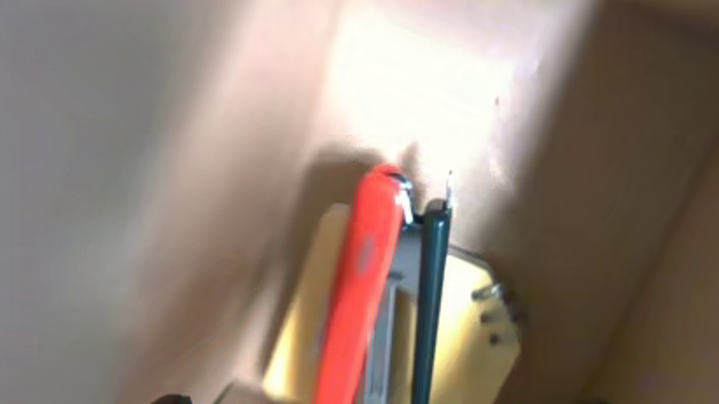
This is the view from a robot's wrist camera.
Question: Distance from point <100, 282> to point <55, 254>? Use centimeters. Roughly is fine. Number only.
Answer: 2

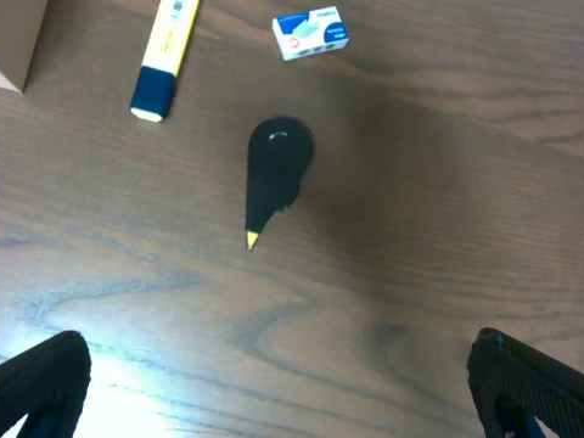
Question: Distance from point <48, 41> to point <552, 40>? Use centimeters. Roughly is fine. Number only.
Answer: 43

